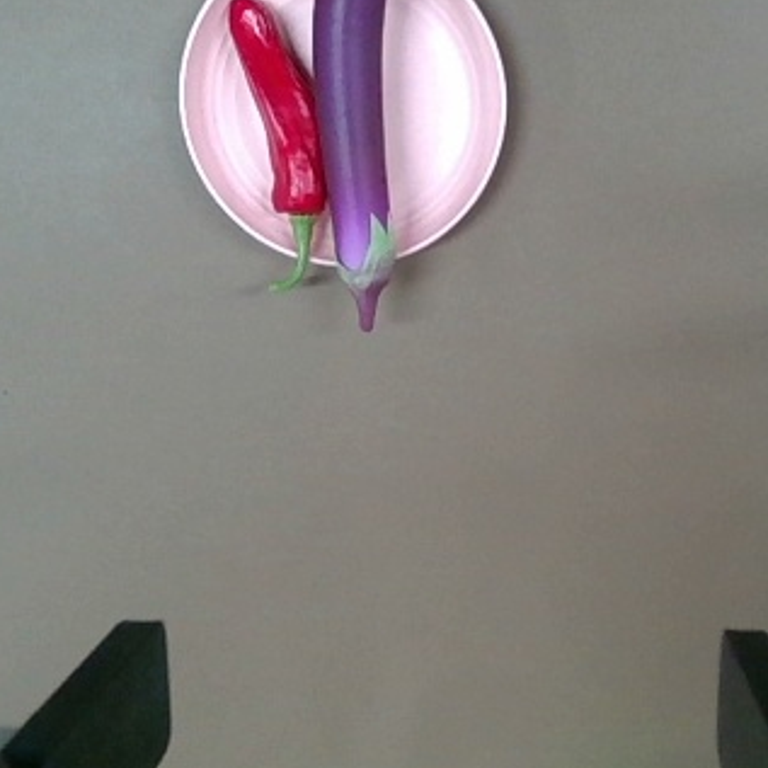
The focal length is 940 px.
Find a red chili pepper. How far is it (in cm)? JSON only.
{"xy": [284, 95], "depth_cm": 55.2}
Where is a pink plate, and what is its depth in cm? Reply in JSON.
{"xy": [444, 88], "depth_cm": 58.4}
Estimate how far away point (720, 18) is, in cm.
57.9
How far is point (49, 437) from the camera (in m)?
0.636
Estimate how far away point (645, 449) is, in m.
0.639
